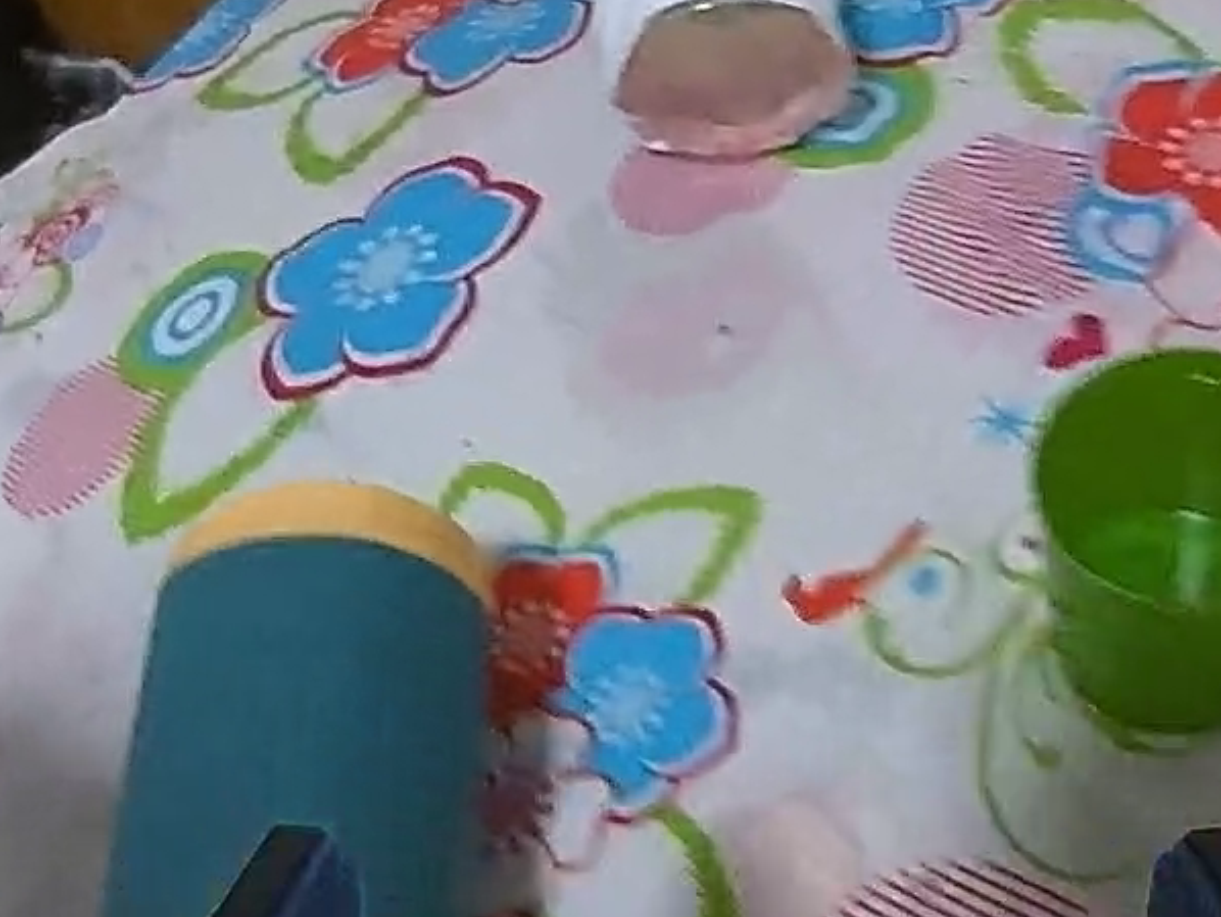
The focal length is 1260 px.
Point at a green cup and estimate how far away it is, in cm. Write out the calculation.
Location: (1187, 478)
Endpoints: (1189, 350), (1189, 734)
Apparent span = 734 − 350 = 384 px
True span ≈ 6.6 cm
Distance = focal length × true span ÷ apparent span = 1260 × 6.6 ÷ 384 = 21.7 cm
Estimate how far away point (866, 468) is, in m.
0.26
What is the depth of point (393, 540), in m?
0.21
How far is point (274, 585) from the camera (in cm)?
20.2
